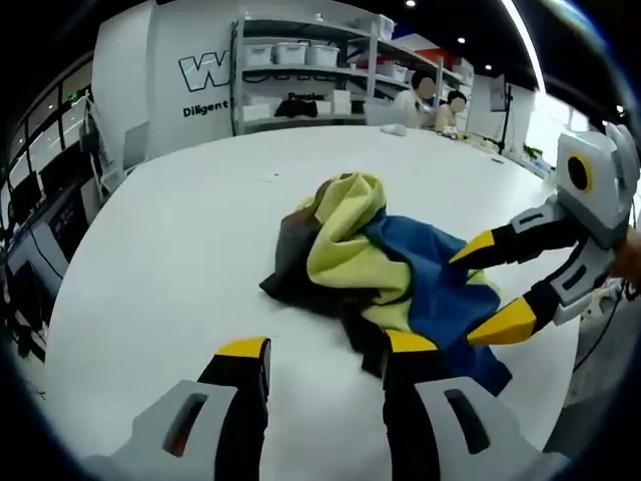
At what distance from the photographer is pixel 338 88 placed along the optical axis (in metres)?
2.418

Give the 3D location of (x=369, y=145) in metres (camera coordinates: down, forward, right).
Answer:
(-0.320, 0.659, 0.147)

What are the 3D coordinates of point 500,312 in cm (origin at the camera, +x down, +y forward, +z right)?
(4.7, 9.9, 11.5)

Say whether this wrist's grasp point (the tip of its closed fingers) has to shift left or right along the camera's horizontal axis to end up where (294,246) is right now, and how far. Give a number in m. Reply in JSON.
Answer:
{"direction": "left", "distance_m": 0.024}

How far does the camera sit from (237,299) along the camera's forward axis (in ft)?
0.579

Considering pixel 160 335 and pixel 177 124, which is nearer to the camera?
pixel 160 335

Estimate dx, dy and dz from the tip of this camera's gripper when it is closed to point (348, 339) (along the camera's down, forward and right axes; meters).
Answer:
(0.026, 0.028, 0.020)

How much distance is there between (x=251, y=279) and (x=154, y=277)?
126 mm

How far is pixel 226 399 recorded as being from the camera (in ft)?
0.167

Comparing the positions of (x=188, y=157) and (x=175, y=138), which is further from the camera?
(x=175, y=138)

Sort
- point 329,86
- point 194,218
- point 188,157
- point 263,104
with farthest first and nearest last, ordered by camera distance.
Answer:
point 329,86, point 263,104, point 188,157, point 194,218

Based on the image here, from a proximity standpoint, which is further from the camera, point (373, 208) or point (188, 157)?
point (188, 157)

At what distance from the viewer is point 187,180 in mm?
403

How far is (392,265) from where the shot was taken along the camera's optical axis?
0.138m

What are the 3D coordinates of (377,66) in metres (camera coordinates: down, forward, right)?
(-2.412, 2.153, 0.717)

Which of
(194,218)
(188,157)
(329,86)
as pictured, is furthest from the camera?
(329,86)

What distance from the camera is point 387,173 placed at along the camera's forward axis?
1.445ft

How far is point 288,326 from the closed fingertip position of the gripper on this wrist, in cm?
4.7

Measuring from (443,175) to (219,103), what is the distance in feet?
7.966

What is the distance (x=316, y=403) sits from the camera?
0.111m

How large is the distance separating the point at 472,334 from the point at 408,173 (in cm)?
42.4

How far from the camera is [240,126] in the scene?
1620 millimetres

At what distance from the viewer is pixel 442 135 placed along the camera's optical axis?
4.033 ft

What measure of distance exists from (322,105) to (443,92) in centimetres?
245.9

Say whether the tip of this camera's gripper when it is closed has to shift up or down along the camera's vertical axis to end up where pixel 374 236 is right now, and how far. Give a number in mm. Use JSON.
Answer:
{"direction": "up", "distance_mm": 53}

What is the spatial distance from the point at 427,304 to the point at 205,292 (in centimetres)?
19.2

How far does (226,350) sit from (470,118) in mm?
5235
